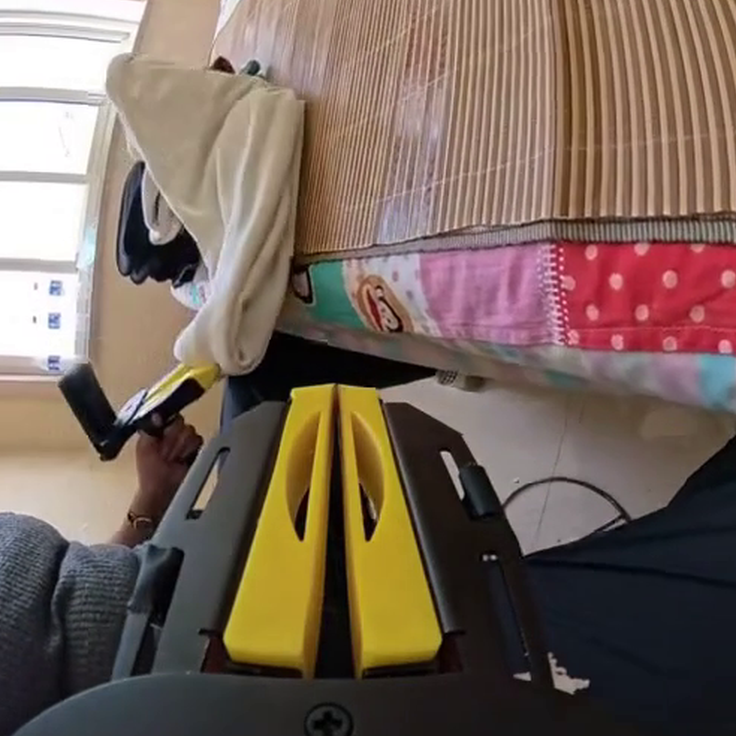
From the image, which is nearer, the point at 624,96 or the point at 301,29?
the point at 624,96

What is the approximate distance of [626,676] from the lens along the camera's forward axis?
0.403ft

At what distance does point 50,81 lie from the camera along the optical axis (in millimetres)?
1207

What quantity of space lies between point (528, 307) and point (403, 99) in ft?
0.678

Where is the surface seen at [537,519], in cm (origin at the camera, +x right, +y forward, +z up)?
(35.6, 79.1, -30.4)

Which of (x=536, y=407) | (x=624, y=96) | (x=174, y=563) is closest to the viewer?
(x=174, y=563)

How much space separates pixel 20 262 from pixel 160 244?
3.478 ft

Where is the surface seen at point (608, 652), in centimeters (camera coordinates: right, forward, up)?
(10.8, 13.9, -11.9)

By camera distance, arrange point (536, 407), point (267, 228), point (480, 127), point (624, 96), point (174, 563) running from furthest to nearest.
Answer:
point (536, 407), point (267, 228), point (480, 127), point (624, 96), point (174, 563)

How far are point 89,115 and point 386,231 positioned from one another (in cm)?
183.0

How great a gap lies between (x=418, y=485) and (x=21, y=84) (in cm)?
218.4

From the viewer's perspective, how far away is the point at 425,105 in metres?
0.275

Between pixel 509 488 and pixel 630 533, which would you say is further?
pixel 509 488

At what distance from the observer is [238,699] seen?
4.2 centimetres

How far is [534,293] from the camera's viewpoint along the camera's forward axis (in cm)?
21.2

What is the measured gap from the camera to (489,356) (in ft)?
1.006

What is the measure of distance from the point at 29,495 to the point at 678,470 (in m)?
1.714

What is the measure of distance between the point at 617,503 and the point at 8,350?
202.3 centimetres

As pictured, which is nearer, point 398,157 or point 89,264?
point 398,157

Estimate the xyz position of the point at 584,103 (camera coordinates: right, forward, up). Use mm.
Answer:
(110, 172, 131)

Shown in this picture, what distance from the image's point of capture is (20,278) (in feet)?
4.215

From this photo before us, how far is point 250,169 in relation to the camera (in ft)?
1.339

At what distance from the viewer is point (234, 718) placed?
0.039 m
